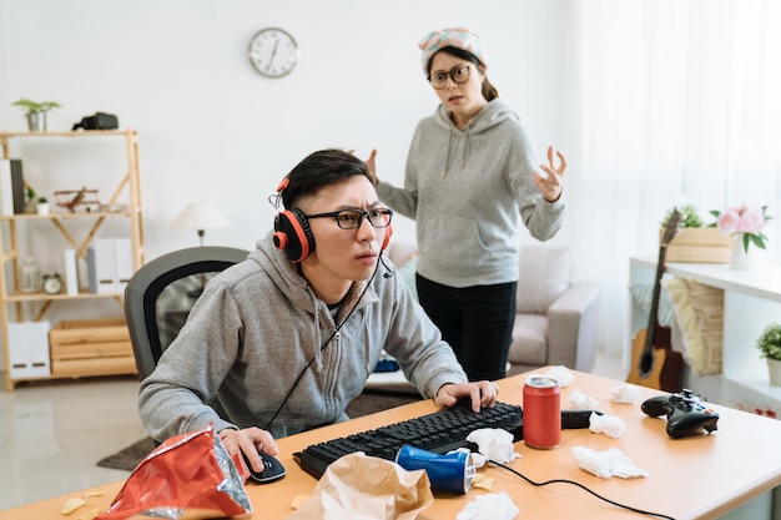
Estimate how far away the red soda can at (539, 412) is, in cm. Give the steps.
Opposite edges: (541, 375), (543, 449)
Actual span: about 12.5 cm
Span in pixels = sqrt((543 - 541)^2 + (449 - 375)^2) = 74 px
Focal length: about 720 px
Depth = focal length * actual span / span in pixels = 720 * 12.5 / 74 = 121.6 cm
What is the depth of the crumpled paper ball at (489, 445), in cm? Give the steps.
Opposite edges: (466, 439), (513, 439)
Actual span: about 7.7 cm
Span in pixels = 513 - 466 = 47 px
Depth = focal length * actual span / span in pixels = 720 * 7.7 / 47 = 118.0 cm
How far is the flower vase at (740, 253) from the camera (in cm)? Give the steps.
Opposite edges: (743, 234), (743, 270)
Actual span: about 14.4 cm
Span in pixels = 270 - 234 = 36 px
Depth = focal length * actual span / span in pixels = 720 * 14.4 / 36 = 288.0 cm
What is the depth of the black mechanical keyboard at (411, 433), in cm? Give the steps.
Opposite edges: (294, 458), (522, 416)
Actual span: about 38.8 cm
Span in pixels = sqrt((522 - 294)^2 + (458 - 416)^2) = 232 px
Depth = focal length * actual span / span in pixels = 720 * 38.8 / 232 = 120.4 cm
